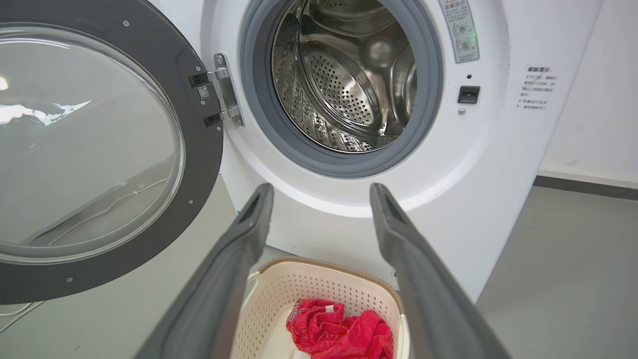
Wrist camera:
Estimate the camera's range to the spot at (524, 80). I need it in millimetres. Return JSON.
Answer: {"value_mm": 261}
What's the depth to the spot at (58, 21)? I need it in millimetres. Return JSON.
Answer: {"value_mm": 293}
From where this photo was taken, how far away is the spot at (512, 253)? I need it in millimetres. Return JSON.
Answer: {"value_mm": 652}
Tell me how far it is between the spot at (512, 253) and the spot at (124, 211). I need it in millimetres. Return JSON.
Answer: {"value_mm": 909}
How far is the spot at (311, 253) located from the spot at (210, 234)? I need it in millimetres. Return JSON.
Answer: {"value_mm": 401}
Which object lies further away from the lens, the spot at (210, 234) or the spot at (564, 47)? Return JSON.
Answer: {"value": "spot at (210, 234)"}
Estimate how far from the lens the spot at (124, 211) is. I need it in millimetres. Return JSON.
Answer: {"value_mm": 421}
